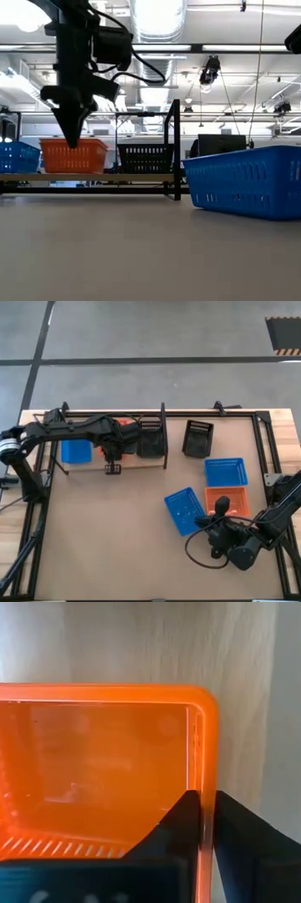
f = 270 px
### Which way should the end effector shift to line up with the orange basket at (77, 769), left or right?
Options: right | left
left

### Advance the TCP 32 millimeters along its approach direction: would it remain short of the orange basket at (77, 769)?
Options: Yes | No
Yes

